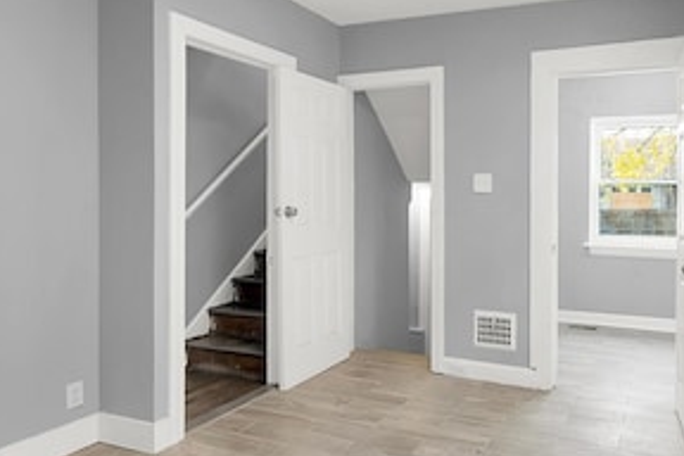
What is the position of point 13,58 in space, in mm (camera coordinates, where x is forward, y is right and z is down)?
(2825, -1356, -741)

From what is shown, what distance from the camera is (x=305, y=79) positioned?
148 inches

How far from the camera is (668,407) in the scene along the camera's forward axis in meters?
2.98

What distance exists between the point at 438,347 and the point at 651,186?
9.05 ft

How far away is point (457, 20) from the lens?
369 centimetres

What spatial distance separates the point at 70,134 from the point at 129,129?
26cm

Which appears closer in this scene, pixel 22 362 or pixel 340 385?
pixel 22 362

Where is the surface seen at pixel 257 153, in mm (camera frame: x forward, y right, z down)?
(5175, -635, -653)

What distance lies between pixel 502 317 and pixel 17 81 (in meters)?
2.83

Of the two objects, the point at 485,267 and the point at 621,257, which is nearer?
the point at 485,267

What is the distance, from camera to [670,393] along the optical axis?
320 centimetres

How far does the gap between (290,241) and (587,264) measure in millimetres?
3065

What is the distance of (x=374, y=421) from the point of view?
307cm

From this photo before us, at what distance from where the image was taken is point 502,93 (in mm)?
3517

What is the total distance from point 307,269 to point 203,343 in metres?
1.07

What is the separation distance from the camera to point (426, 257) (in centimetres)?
479

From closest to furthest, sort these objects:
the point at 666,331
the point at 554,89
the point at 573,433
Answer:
the point at 573,433
the point at 554,89
the point at 666,331

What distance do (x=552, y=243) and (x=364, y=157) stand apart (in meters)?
1.68

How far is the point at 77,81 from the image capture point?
305 cm

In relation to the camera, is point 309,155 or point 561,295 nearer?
point 309,155

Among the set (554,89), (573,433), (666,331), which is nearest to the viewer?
(573,433)

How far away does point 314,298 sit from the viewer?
12.9 feet

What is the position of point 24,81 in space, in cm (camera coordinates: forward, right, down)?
(287, -133, -65)
